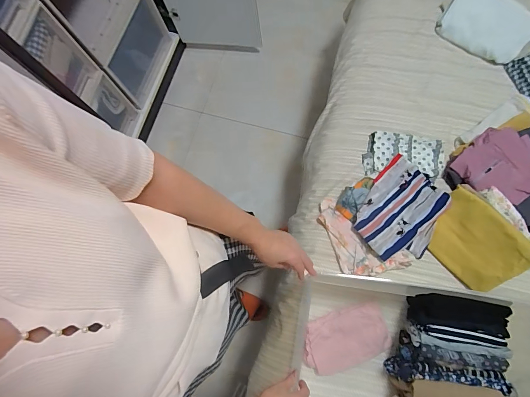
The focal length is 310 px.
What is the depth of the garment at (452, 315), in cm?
79.9
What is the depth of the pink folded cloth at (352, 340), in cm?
84.7
